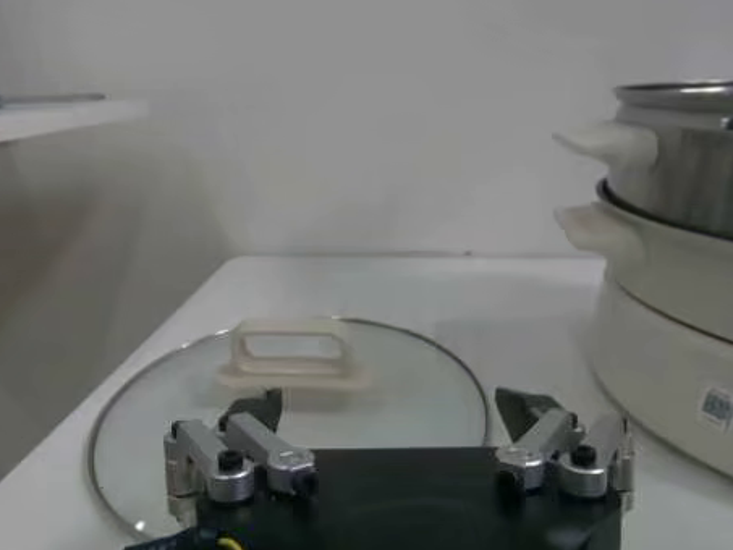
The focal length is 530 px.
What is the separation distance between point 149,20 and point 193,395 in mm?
481

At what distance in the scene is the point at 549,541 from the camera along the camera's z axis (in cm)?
12.9

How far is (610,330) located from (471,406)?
0.374 feet

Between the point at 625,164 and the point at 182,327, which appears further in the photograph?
the point at 182,327

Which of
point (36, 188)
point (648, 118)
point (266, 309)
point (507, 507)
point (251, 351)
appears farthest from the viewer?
point (36, 188)

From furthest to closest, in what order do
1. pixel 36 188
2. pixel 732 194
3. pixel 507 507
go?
pixel 36 188
pixel 732 194
pixel 507 507

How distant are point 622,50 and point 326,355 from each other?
1.641 feet

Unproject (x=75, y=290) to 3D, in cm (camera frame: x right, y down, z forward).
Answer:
(-42.7, 2.3, 77.2)

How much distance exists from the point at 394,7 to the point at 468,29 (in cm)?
9.0

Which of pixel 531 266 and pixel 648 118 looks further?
pixel 531 266

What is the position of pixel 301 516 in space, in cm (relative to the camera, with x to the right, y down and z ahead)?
(-1.7, 6.4, 14.0)

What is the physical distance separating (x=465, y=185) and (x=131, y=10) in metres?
0.461

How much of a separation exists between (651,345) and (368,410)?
0.638ft

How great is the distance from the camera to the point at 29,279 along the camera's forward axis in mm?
771

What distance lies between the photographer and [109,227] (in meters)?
0.735

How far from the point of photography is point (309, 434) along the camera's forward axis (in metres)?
0.362

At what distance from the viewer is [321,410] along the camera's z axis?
387 millimetres

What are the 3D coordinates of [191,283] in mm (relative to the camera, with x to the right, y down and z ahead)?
(-249, 13, 755)

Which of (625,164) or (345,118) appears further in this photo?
(345,118)

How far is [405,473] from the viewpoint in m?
0.157

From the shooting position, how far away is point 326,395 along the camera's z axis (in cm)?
40.3

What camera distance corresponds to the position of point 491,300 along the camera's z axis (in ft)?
1.886

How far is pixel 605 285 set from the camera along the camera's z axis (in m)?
0.396
